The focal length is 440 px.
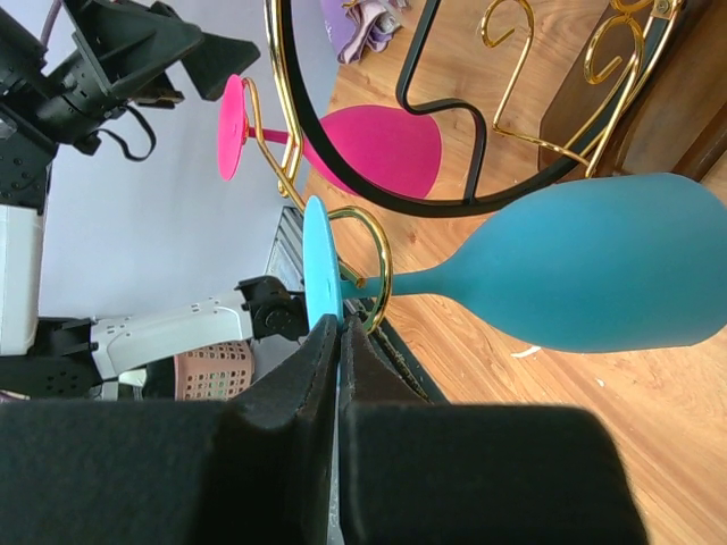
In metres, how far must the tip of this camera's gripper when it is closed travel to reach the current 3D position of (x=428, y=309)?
0.384

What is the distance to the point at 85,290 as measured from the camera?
32.82 inches

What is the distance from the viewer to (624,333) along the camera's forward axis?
17.2 centimetres

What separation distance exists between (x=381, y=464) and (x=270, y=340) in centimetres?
96.2

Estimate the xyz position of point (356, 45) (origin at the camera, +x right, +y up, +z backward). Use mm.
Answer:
(-6, 329, -646)

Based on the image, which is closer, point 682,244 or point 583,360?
point 682,244

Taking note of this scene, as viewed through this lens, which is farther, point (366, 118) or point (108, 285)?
point (108, 285)

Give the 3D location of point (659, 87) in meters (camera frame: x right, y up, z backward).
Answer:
(0.206, 0.125, -0.300)

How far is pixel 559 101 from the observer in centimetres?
37.2

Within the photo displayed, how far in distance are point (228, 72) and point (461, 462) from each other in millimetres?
456

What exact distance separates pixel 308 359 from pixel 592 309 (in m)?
0.116

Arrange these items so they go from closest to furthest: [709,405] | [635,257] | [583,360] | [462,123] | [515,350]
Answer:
[635,257]
[709,405]
[583,360]
[515,350]
[462,123]

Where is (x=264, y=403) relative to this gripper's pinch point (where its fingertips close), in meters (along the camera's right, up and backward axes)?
(-0.010, -0.004, 0.072)

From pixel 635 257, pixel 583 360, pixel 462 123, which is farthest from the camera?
pixel 462 123

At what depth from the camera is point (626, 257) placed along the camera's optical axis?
16.2 centimetres

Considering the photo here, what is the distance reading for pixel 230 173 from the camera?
1.034 ft

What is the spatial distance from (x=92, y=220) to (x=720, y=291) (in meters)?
0.862

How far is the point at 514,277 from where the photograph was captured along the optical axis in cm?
16.5

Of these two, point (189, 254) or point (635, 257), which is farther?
point (189, 254)

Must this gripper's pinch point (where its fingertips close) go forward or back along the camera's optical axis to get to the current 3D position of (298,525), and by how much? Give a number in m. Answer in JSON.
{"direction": "back", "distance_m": 0.085}

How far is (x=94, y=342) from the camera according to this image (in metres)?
0.524

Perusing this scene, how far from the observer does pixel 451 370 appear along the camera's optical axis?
483 mm

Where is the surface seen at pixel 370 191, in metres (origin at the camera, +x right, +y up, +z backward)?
(0.006, 0.046, -0.263)

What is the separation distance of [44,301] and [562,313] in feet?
3.033

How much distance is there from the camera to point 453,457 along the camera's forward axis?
31mm

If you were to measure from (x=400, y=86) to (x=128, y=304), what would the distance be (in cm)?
82.7

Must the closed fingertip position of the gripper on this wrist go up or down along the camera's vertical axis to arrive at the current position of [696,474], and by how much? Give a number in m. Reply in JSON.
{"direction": "down", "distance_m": 0.114}
